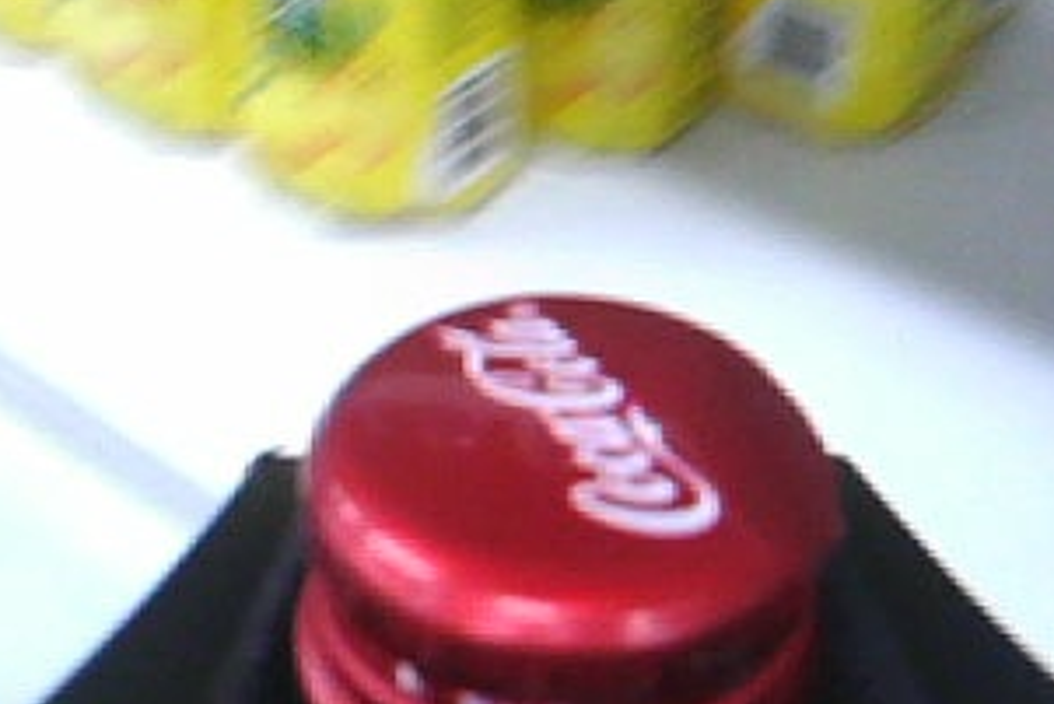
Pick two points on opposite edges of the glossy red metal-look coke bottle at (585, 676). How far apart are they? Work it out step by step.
Real size ≈ 2.5 cm
Opposite edges: (297, 657), (807, 691)
Size in pixels = √((807 − 297)² + (691 − 657)²) = 511 px
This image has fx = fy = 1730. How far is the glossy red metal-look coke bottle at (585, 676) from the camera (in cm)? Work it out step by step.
Depth = focal length × real size / size in pixels = 1730 × 2.5 / 511 = 8.5 cm
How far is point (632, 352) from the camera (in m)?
0.100
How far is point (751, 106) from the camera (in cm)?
49.3
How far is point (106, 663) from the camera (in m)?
0.086
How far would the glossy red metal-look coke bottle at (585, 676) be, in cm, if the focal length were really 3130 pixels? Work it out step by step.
Depth = focal length × real size / size in pixels = 3130 × 2.5 / 511 = 15.3 cm
